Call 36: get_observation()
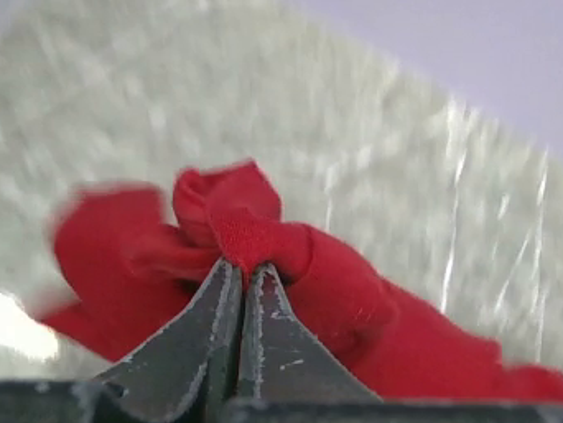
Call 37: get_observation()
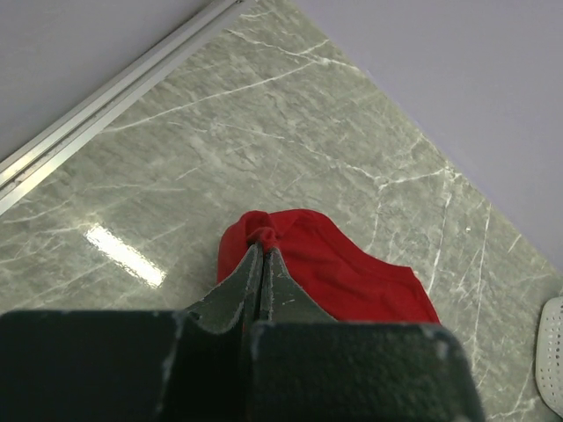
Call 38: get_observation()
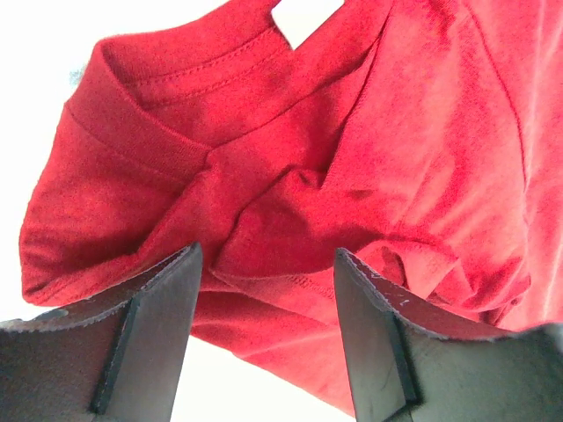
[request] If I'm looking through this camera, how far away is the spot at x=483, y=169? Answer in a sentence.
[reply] The spot at x=483, y=169 sits about 197 millimetres away.
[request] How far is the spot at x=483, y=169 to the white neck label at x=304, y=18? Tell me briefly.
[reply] Around 135 millimetres.
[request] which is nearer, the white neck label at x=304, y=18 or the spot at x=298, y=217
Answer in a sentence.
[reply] The white neck label at x=304, y=18 is closer to the camera.
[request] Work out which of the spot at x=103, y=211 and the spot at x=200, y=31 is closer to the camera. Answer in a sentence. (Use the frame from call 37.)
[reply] The spot at x=103, y=211 is the nearer one.
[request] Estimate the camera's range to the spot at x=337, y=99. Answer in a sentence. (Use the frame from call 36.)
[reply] That's 641 millimetres.
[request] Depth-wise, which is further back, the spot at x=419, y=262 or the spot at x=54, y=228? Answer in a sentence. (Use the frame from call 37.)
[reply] My answer is the spot at x=419, y=262.
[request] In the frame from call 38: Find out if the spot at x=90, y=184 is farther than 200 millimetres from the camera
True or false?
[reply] false
